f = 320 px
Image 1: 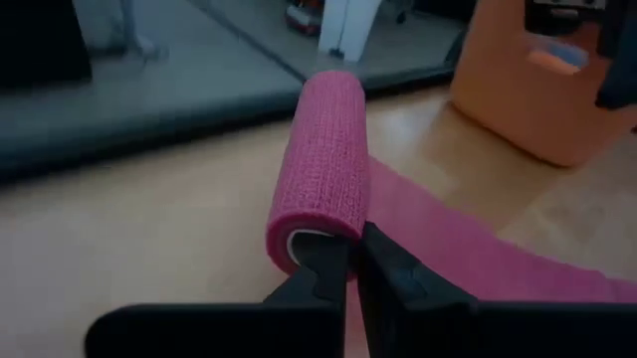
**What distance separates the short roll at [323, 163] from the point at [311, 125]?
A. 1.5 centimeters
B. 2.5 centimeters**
B.

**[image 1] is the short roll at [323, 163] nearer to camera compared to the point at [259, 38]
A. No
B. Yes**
B.

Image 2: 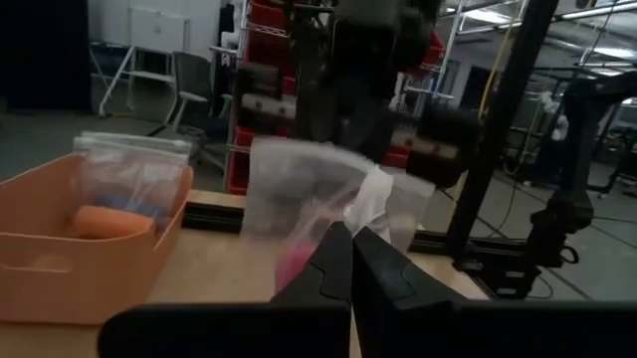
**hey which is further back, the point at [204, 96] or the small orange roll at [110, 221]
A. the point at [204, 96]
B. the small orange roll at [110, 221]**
A.

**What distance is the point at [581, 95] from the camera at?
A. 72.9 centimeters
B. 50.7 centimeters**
A.

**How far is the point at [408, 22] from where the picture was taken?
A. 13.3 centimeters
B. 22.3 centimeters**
B.

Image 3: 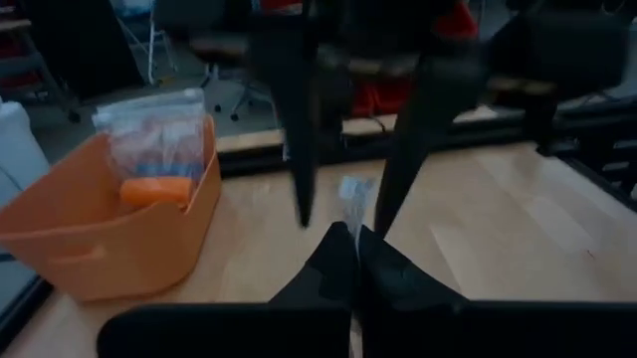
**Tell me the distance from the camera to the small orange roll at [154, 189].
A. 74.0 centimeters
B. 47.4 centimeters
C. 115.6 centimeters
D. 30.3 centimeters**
B.

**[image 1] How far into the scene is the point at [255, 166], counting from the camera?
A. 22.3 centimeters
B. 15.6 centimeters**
A.

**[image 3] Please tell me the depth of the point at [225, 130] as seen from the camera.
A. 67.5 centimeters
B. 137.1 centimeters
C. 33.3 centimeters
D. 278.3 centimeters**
D.

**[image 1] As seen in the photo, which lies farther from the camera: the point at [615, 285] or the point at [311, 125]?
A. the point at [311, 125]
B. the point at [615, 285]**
B.

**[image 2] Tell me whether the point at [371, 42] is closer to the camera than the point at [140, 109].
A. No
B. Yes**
B.

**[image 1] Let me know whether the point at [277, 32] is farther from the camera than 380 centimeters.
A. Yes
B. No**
B.

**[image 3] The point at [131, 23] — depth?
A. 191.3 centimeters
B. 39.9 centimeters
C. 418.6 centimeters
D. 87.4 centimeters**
C.

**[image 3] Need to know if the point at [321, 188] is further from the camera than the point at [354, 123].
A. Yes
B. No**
B.

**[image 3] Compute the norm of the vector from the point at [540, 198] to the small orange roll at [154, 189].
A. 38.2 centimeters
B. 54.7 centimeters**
B.

